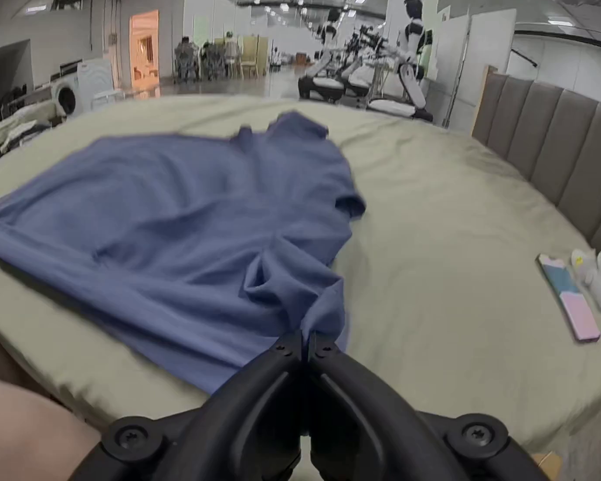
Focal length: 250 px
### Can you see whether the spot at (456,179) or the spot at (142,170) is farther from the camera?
spot at (456,179)

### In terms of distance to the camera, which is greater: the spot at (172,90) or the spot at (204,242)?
spot at (172,90)

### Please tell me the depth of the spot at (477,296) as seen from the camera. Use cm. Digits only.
21.8

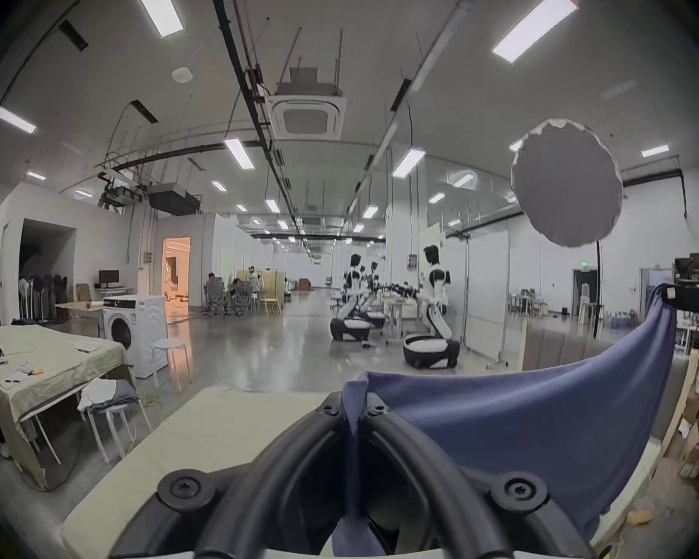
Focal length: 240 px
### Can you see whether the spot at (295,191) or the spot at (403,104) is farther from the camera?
spot at (295,191)

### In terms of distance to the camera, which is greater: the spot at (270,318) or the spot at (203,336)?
spot at (270,318)

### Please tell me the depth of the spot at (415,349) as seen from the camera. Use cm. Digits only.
277.2

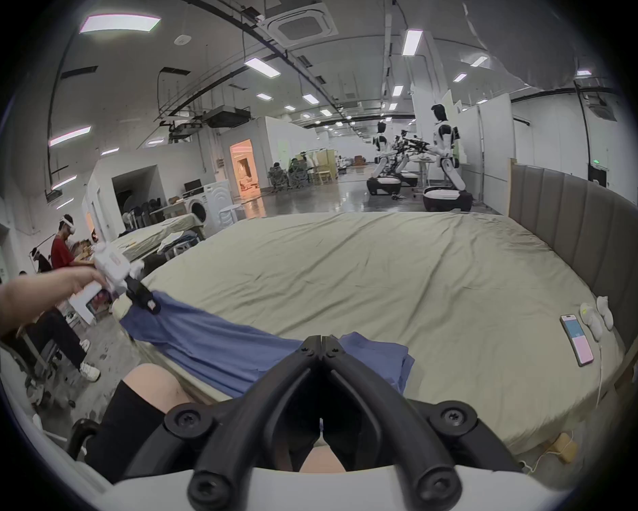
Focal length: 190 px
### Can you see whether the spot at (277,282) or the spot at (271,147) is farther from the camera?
spot at (271,147)

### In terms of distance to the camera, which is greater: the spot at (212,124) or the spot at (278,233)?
spot at (212,124)

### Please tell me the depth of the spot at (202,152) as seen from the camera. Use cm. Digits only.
650.0

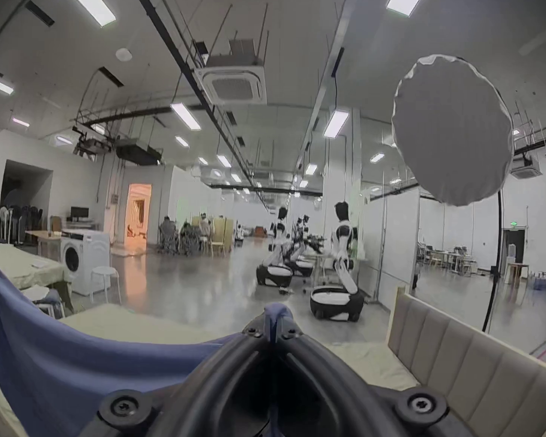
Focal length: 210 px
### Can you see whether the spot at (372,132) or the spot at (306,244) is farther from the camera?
spot at (372,132)

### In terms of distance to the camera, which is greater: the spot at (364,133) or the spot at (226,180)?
spot at (226,180)

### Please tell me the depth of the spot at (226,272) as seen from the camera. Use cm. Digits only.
508.0

